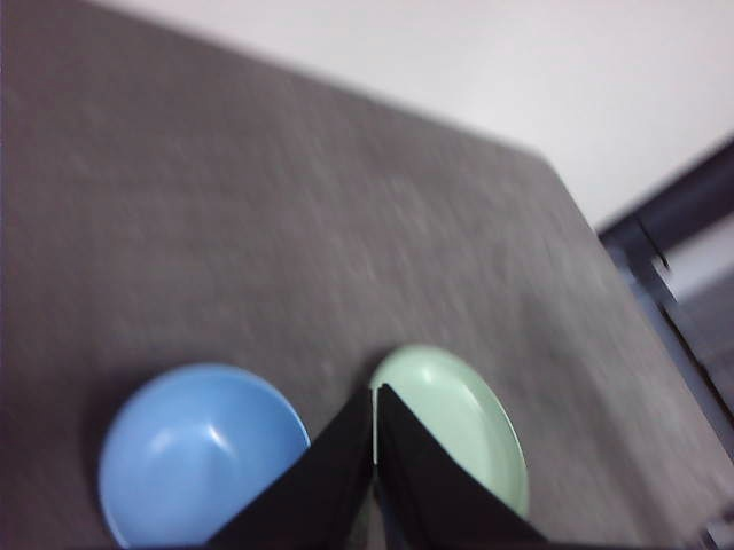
Please state the horizontal and vertical adjustment that aligns the gripper's axis with the blue bowl at x=208, y=434. I need it in cm. Tell me briefly.
Correction is 12 cm left and 17 cm down.

What lateral offset do the fingertips have to make up to be aligned with the green plate at x=437, y=384, in cm? Tell me briefly.
It comes to 7 cm right.

please estimate depth for the green plate at x=437, y=384
I need it in cm. Tell me briefly.
Its depth is about 56 cm.

